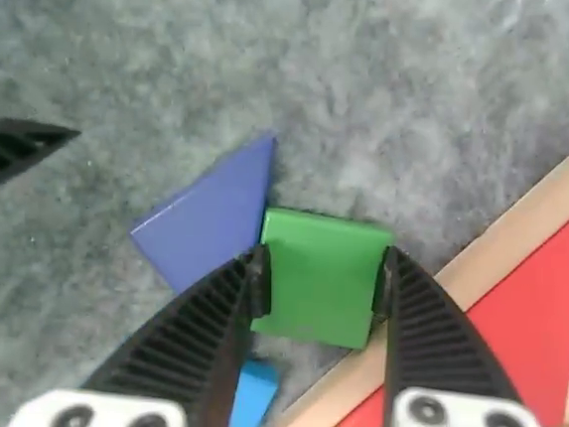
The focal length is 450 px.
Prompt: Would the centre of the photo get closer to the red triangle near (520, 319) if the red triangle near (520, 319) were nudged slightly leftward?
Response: yes

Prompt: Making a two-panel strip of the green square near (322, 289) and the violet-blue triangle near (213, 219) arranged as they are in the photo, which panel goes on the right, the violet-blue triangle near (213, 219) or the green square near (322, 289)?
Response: the green square

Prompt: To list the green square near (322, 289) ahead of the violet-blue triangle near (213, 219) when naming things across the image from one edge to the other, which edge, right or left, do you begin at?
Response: right

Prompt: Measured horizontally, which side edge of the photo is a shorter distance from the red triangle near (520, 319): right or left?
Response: right

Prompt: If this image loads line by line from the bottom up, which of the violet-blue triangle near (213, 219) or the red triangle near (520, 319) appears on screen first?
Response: the red triangle

